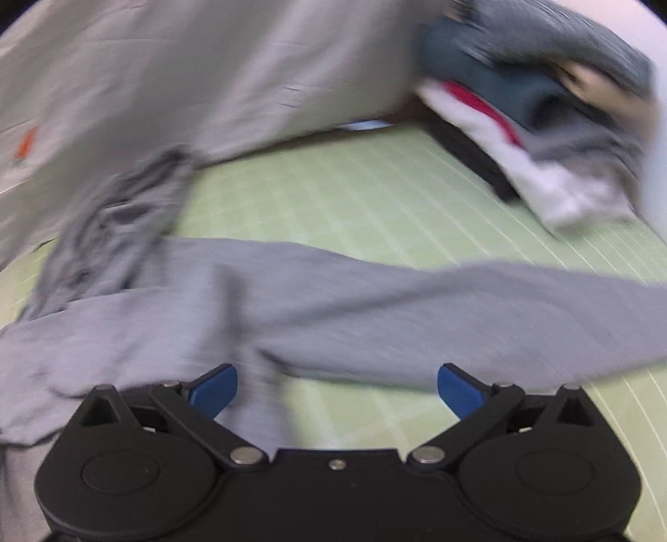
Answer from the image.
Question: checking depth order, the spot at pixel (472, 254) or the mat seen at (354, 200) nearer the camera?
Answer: The spot at pixel (472, 254)

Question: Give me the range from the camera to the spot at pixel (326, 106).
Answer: Approximately 37.8 centimetres

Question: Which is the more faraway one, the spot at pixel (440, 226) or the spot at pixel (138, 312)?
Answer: The spot at pixel (440, 226)

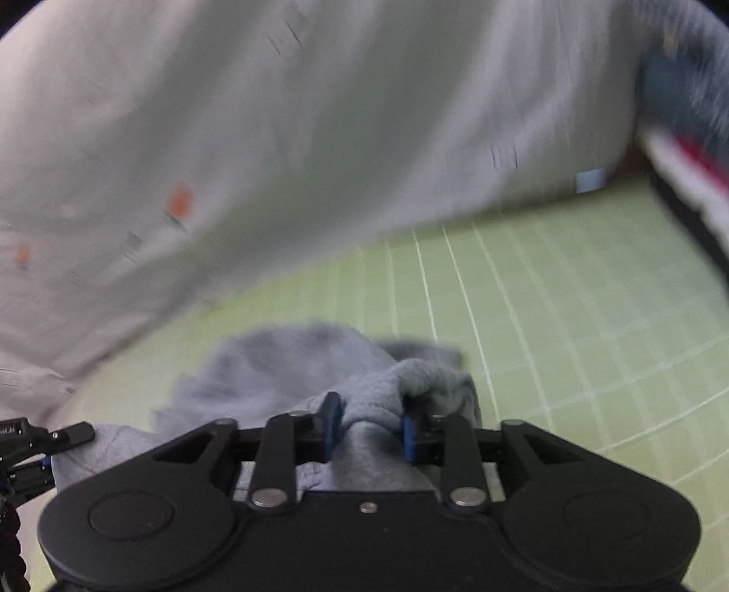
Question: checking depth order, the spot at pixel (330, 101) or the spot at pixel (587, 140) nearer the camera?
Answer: The spot at pixel (587, 140)

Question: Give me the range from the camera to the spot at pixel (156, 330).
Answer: Approximately 52.1 centimetres

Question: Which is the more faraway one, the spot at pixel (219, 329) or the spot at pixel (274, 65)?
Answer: The spot at pixel (219, 329)

